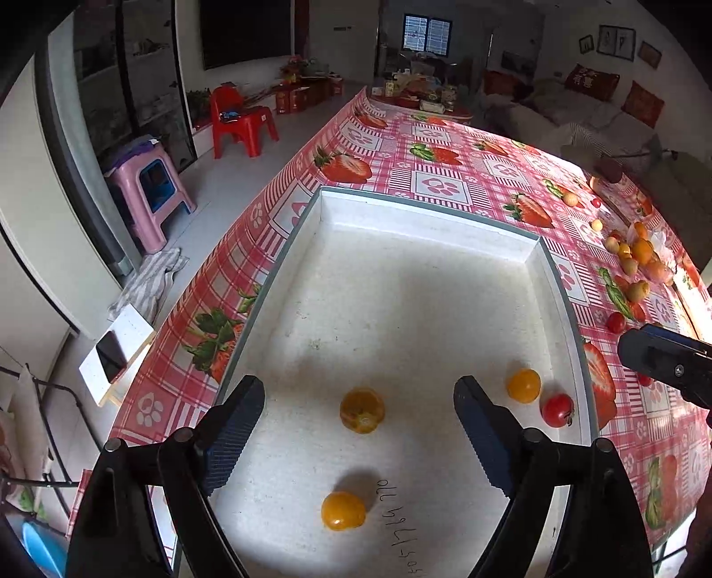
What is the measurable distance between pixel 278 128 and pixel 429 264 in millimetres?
2459

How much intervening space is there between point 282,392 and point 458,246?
0.19 metres

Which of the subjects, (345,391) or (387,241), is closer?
(345,391)

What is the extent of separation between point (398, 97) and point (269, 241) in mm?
1829

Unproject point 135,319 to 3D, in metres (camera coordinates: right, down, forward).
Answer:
(-0.639, 0.044, 0.593)

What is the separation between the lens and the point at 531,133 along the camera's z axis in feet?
4.84

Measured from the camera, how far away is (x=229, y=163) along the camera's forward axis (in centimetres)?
153.7

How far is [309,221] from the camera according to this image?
20.5 cm

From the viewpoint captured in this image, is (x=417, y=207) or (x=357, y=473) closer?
(x=357, y=473)

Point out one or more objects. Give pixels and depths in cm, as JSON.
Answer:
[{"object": "bright yellow tomato", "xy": [343, 510], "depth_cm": 9.6}, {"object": "dull orange-yellow tomato", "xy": [362, 409], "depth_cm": 12.5}]

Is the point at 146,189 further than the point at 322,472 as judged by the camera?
Yes

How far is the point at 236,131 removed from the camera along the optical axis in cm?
146.6

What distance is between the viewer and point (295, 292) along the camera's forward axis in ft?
0.61

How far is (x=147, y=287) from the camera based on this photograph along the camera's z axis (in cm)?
88.4

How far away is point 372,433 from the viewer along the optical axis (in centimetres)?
13.5

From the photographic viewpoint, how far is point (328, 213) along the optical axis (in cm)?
23.4

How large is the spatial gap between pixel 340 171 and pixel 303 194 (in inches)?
3.24

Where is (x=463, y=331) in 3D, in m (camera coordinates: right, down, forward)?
(0.072, 0.019, 0.179)
